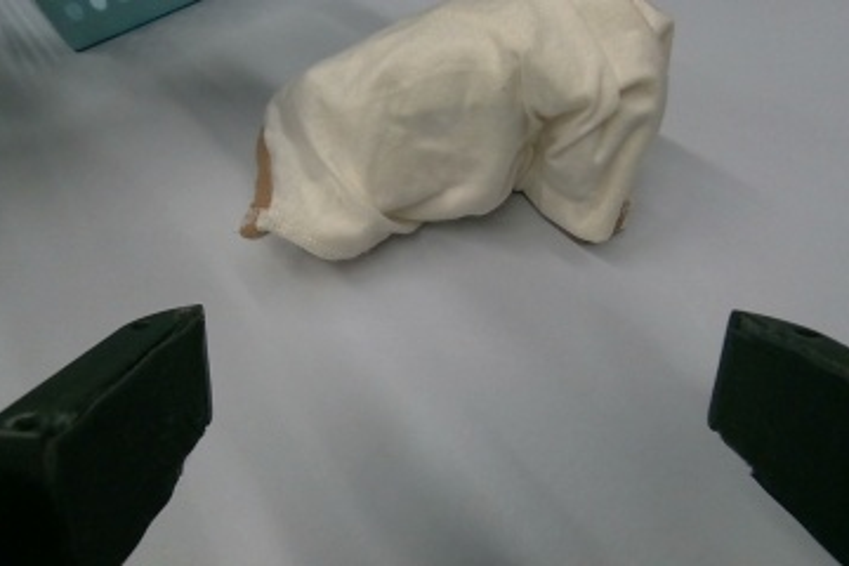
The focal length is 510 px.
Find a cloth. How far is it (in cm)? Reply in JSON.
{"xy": [463, 116], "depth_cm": 15.5}
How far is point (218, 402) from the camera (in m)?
0.17
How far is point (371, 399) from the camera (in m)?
0.16
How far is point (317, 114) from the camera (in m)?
0.17
